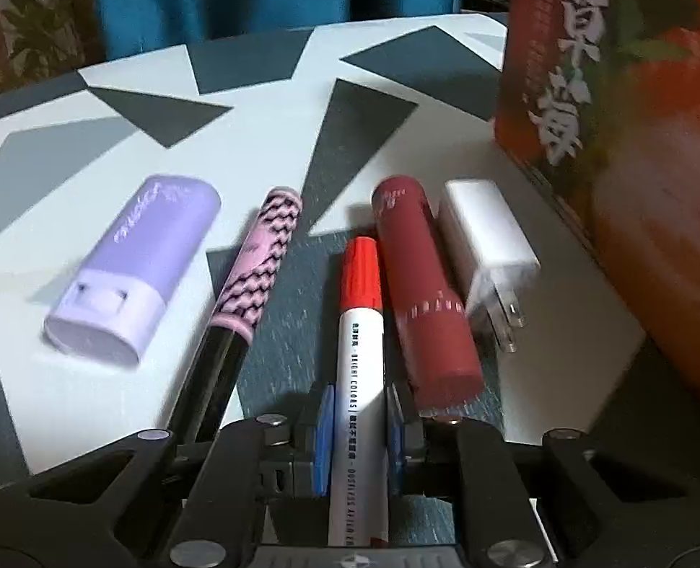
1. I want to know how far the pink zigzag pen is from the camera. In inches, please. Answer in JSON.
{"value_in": 7}
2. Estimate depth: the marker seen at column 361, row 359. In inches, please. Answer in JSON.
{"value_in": 6}
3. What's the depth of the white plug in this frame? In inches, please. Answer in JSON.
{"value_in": 7}
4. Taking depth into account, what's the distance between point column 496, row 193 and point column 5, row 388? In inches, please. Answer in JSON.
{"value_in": 8}
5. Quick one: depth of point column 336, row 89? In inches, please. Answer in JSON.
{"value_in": 12}
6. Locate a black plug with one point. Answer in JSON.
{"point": null}
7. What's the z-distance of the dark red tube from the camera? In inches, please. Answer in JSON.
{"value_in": 7}
